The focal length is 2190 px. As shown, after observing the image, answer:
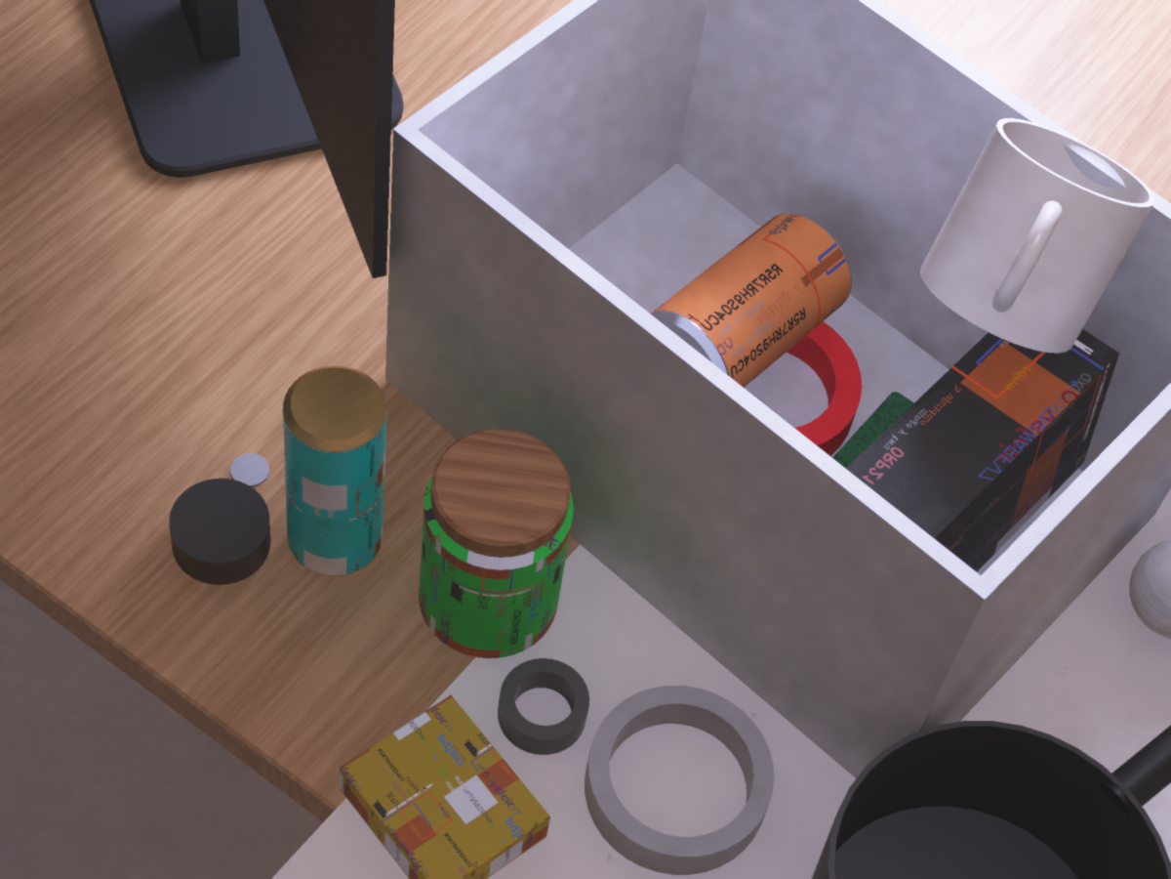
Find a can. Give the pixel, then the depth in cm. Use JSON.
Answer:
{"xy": [335, 469], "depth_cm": 112.2}

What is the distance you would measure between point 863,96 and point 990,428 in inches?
8.69

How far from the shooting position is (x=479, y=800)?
3.676ft

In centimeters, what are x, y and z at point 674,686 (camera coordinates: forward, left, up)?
(117.1, -4.8, -13.2)

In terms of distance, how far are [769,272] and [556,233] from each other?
0.500 feet

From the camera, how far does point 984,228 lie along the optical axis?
1.099 metres

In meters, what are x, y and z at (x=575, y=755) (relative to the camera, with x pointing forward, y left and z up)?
(1.170, 0.005, -0.168)

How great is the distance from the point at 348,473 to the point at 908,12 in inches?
23.47

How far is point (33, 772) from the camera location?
79.48 inches

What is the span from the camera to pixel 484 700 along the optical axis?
1183 mm

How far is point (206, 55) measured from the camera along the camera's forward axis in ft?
4.589

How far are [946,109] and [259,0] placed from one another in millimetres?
489

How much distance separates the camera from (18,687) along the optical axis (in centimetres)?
206.5

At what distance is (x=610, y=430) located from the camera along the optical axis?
1.139 metres

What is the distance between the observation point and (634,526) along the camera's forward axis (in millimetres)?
1184

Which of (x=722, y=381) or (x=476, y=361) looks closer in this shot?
(x=722, y=381)

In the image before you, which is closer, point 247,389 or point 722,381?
point 722,381

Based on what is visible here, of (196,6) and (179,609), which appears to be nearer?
(179,609)
